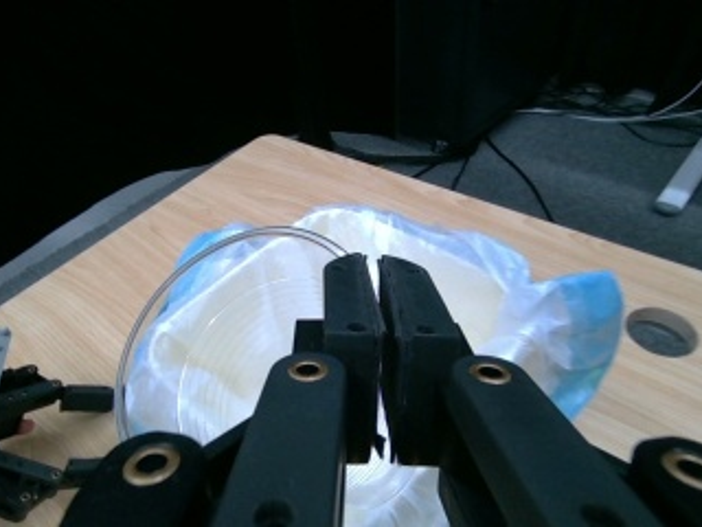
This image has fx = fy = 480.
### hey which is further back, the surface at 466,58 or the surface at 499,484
surface at 466,58

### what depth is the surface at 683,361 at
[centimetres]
36.9

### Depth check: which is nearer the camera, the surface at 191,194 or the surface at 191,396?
surface at 191,396

